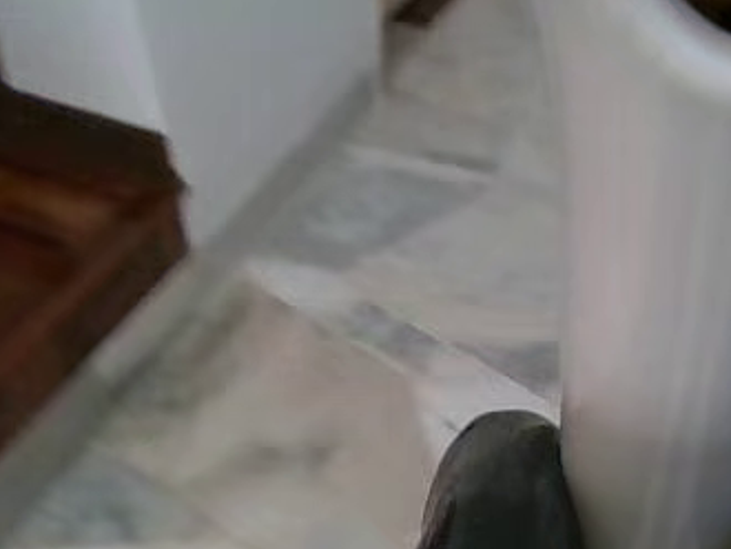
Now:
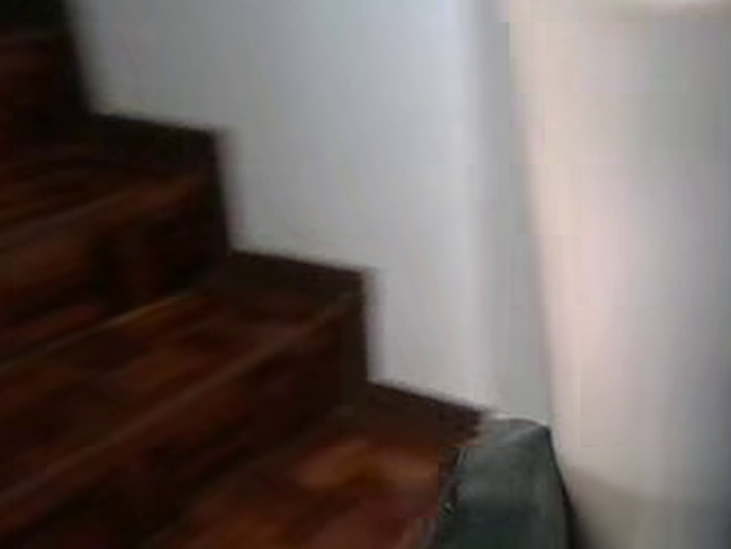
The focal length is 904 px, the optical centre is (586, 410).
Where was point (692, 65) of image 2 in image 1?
moved
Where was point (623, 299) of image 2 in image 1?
moved
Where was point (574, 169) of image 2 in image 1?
moved
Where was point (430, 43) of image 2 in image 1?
out of view
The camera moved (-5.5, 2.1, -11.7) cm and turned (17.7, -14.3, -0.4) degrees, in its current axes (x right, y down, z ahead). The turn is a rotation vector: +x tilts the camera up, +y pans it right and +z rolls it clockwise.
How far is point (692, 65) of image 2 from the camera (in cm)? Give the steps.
In image 1: it moved, so can't triangulate
Depth ≈ 5.9 cm
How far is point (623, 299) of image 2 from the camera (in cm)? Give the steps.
In image 1: it moved, so can't triangulate
Depth ≈ 7.1 cm
